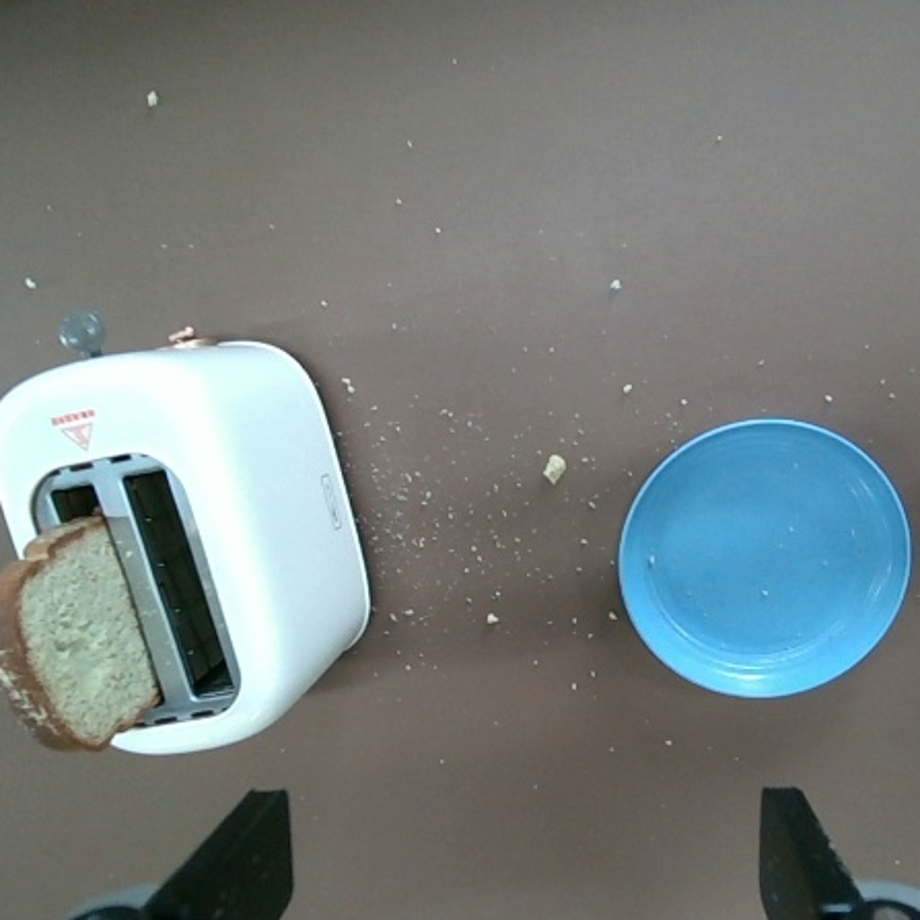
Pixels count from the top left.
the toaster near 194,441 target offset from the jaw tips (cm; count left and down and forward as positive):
+18.8, -7.2, +25.0
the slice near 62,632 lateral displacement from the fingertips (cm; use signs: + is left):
+23.9
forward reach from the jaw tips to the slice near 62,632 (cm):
21.5
